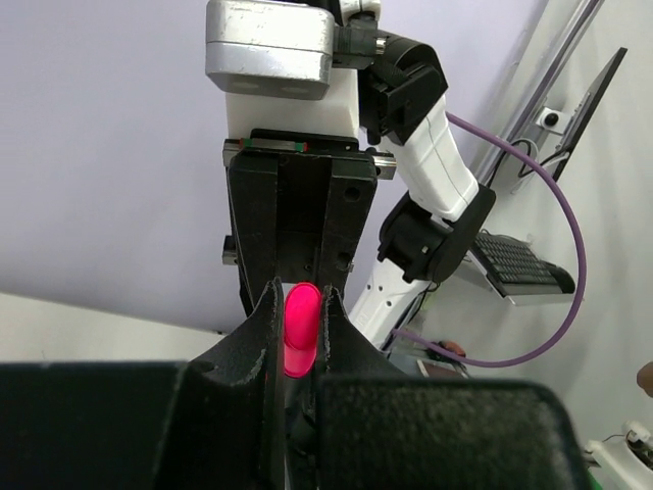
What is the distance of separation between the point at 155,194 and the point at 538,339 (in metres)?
1.198

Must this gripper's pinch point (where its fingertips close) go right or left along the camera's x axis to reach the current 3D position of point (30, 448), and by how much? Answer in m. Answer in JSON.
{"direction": "left", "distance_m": 0.017}

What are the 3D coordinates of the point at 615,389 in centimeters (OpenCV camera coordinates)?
(108.9, 53.1, 147.9)

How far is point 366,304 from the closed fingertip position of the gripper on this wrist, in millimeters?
388

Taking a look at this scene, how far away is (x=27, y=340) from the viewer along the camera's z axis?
58.8cm

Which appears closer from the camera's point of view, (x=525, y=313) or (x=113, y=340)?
(x=113, y=340)

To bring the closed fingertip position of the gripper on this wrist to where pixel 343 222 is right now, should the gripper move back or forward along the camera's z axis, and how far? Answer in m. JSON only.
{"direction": "forward", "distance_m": 0.030}

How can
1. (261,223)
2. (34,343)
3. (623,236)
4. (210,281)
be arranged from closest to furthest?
(261,223) → (34,343) → (210,281) → (623,236)

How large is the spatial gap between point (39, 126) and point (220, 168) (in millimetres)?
274

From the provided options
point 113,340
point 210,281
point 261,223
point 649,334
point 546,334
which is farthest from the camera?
point 649,334

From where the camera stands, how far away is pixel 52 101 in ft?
1.932

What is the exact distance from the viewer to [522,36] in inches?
28.78

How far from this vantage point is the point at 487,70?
74.3 cm

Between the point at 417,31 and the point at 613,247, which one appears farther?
the point at 613,247

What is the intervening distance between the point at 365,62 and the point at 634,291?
4.907ft

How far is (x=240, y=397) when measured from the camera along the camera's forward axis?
0.044 meters

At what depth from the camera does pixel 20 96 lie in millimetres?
576

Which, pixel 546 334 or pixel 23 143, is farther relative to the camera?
pixel 546 334

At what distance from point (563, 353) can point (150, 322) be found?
1.300m

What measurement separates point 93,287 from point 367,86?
68.3 cm

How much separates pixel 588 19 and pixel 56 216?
38.53 inches

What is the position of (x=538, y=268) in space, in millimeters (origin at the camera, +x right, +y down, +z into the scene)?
(472, 47, 878)

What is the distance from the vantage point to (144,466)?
0.098ft

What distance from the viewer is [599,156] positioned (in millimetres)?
991

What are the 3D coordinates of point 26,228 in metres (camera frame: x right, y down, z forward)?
(-0.500, -0.032, 0.660)

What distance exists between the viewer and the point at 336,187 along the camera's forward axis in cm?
17.0

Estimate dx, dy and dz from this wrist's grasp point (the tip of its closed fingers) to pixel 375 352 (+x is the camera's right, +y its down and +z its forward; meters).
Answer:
(0.017, 0.005, -0.064)
